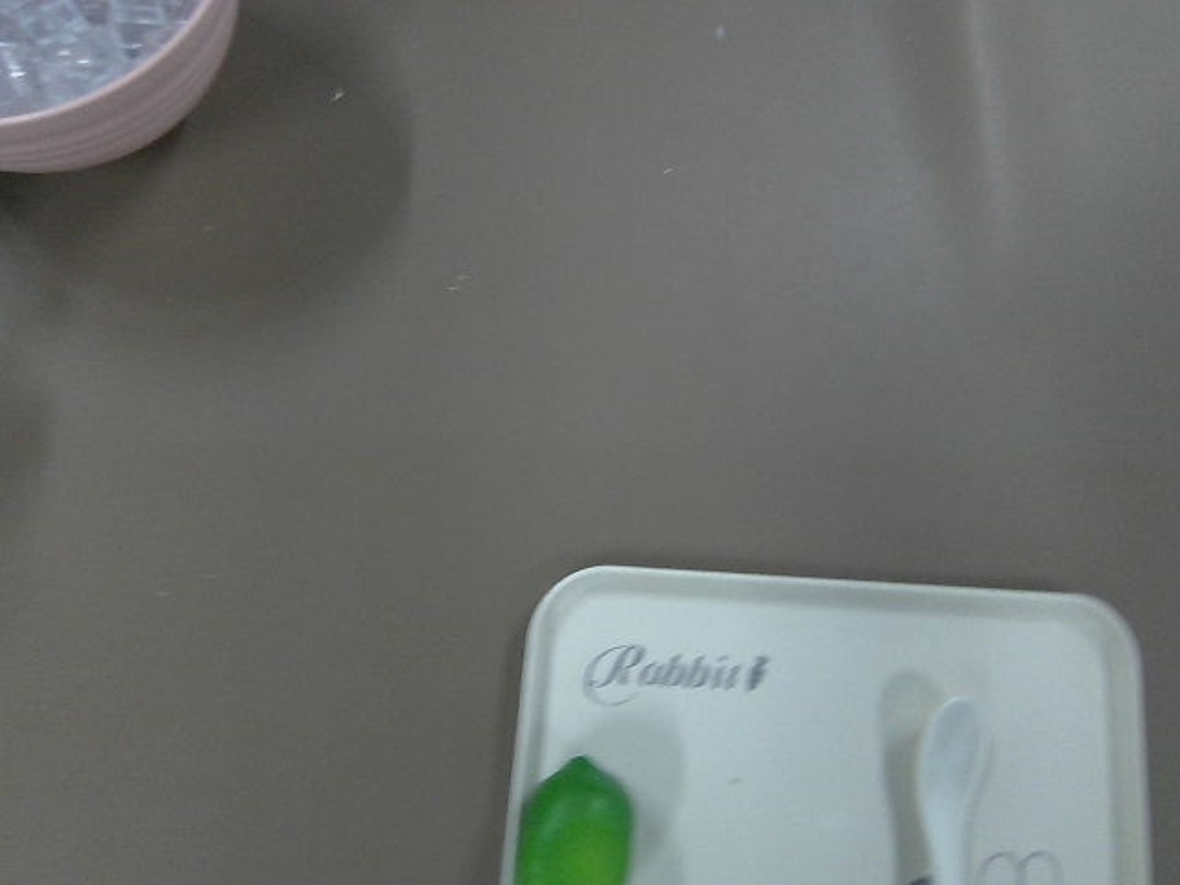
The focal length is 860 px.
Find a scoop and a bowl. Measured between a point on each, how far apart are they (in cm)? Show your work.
Scoop: pixel (955, 745), depth ≈ 41.5 cm
Bowl: pixel (100, 128), depth ≈ 35.7 cm
Offset in the image plane ≈ 47.3 cm
Depth offset = 41.5 - 35.7 = 5.8 cm
Total distance = √(offset in the image plane² + depth offset²) = √(47.3² + 5.8²) = 47.7 cm
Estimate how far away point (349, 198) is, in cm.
44.1
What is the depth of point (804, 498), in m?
0.436
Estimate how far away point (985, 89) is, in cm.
50.8
